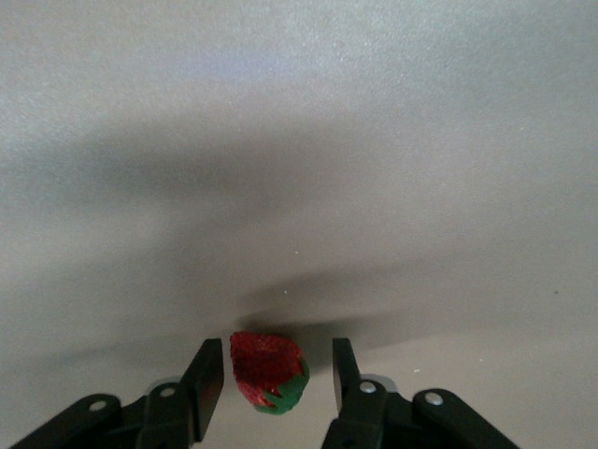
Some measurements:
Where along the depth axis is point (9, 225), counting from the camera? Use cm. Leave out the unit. 14.1
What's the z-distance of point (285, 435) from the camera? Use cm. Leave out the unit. 18.6
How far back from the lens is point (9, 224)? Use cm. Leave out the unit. 14.1
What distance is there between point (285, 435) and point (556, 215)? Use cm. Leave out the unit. 16.6
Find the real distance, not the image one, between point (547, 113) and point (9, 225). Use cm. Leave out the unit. 21.3
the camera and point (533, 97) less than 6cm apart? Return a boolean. false
